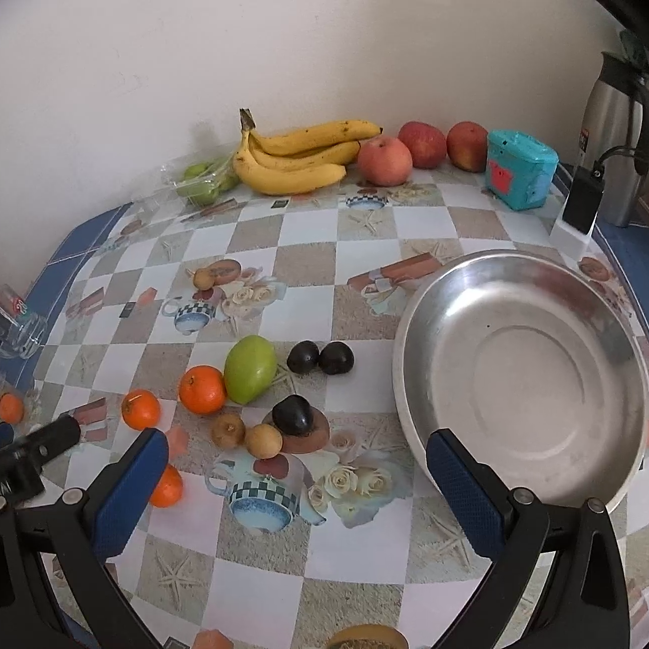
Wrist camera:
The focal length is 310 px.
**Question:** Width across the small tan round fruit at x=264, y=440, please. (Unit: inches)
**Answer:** 1.0

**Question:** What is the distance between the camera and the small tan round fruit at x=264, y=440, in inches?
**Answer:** 7.9

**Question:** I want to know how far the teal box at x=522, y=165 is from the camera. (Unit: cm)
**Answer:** 23.0

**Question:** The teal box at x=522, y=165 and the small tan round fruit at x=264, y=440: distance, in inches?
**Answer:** 15.2

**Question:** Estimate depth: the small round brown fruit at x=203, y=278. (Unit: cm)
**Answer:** 31.0

